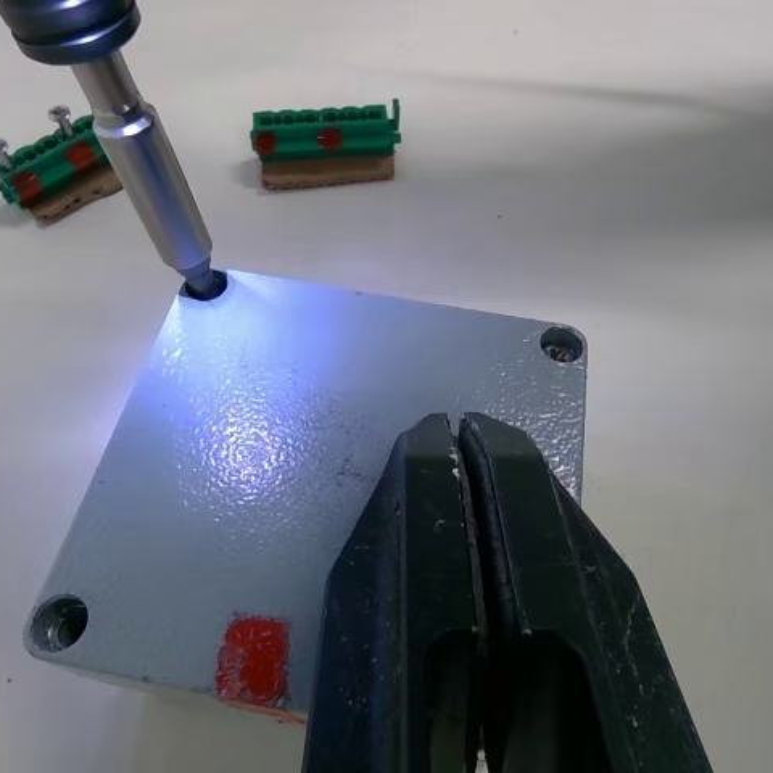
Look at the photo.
[request] On a mirror-reversed display of this view, which side of the thin small screw at 60,113 would the green terminal block at 332,145 show up on, left or right?
A. right B. left
[reply] B
[request] To crop this photo so the thin small screw at 60,113 stays in but the green terminal block at 332,145 is cut off, which side should I trim from, right or left?
A. left B. right
[reply] B
